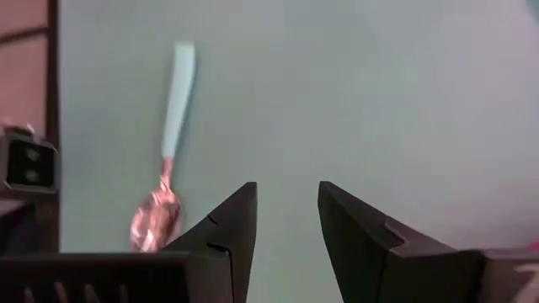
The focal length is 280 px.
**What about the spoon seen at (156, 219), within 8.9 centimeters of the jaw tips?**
No.

